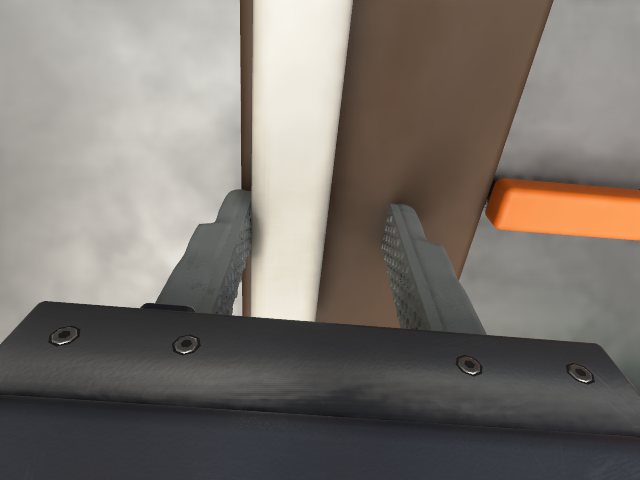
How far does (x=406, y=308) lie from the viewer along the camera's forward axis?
0.120 m

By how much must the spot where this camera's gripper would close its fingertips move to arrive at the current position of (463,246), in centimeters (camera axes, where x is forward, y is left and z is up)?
(0.8, -6.2, -1.1)

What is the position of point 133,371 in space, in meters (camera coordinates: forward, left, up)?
(0.064, 0.030, -0.021)

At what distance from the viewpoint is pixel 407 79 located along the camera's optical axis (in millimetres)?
137

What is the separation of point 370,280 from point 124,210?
0.111m

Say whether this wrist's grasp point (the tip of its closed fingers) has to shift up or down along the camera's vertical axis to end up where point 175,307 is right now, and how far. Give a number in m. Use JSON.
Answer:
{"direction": "down", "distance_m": 0.024}

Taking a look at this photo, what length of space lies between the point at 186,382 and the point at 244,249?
0.082 m

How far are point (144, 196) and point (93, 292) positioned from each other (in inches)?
2.43

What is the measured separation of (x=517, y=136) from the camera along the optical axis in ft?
0.510

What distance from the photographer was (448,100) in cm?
14.1

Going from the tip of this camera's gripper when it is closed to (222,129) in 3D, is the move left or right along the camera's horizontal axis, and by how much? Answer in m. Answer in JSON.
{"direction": "left", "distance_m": 0.037}

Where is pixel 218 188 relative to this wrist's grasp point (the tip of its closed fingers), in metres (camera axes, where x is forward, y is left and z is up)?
(0.002, 0.042, 0.013)

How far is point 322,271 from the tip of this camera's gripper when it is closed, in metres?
0.027

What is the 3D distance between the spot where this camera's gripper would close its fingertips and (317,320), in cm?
5.6

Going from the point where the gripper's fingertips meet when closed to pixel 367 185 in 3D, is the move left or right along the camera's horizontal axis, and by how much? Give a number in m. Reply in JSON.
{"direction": "right", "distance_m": 0.019}

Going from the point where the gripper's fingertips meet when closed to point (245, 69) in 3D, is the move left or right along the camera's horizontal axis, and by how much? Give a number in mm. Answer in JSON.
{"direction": "left", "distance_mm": 25}

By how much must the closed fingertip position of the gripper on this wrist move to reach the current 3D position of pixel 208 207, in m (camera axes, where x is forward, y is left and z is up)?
(0.006, 0.047, 0.005)

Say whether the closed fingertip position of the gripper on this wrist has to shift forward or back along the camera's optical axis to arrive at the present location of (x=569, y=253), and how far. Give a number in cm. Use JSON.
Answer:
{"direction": "forward", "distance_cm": 2.0}

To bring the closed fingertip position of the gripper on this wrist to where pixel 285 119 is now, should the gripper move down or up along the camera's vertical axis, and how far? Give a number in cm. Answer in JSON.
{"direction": "up", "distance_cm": 2.8}

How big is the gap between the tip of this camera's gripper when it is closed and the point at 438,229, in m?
0.050
